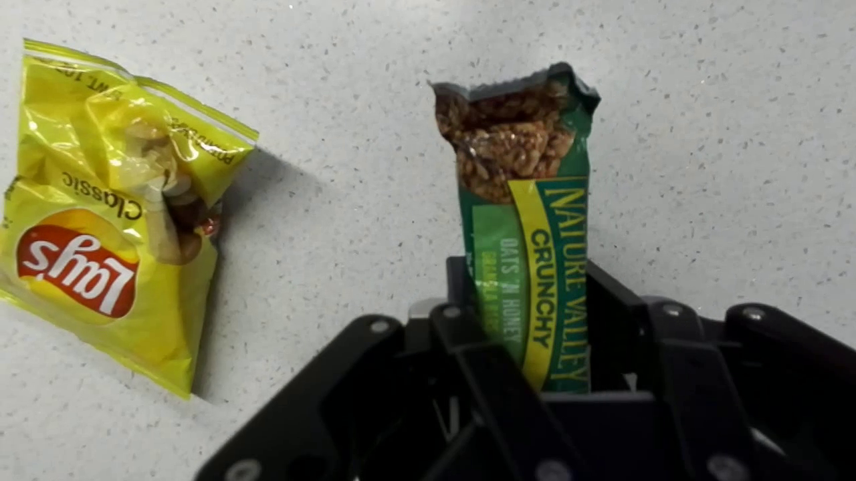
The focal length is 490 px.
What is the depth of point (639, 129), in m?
0.246
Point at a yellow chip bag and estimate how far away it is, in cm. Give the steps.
Location: (132, 154)
Edge pixels: (76, 334), (144, 77)
Apparent span = √((144 - 76)² + (334 - 77)²) = 266 px
Physical span ≈ 13.6 cm
Distance from the camera = focal length · physical span / apparent span = 490 · 13.6 / 266 = 25.1 cm
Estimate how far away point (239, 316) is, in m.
0.274
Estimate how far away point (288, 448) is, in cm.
8.4
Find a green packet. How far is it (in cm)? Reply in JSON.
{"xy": [515, 124], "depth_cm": 14.4}
